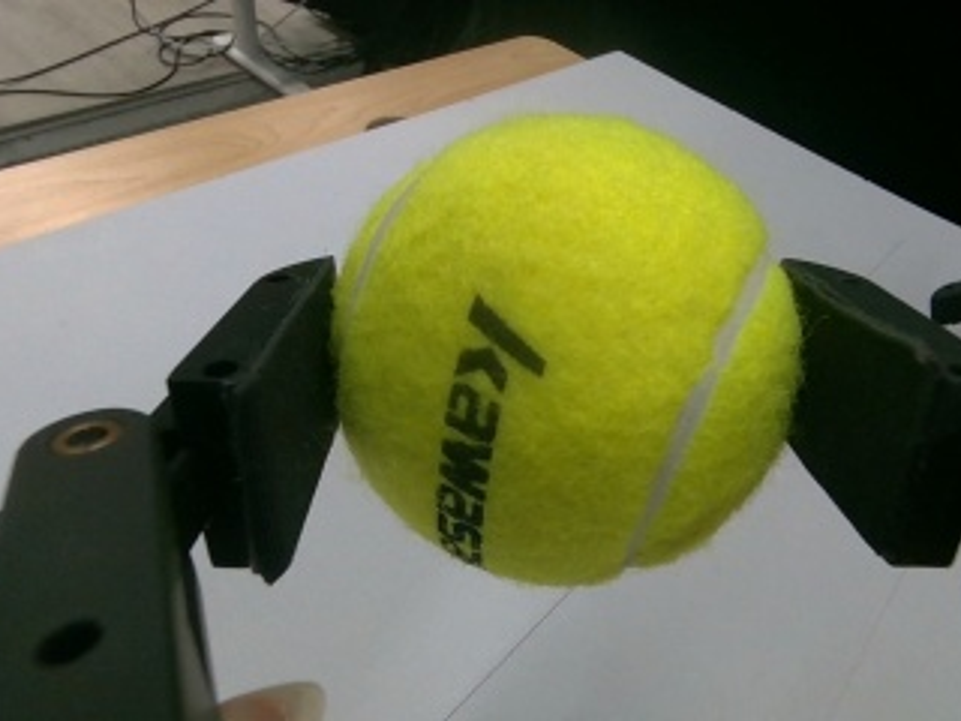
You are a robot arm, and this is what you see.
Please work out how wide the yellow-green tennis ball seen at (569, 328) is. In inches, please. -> That'd be about 2.5 inches.
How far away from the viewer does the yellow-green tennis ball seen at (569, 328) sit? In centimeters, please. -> 7.6 centimeters, roughly.
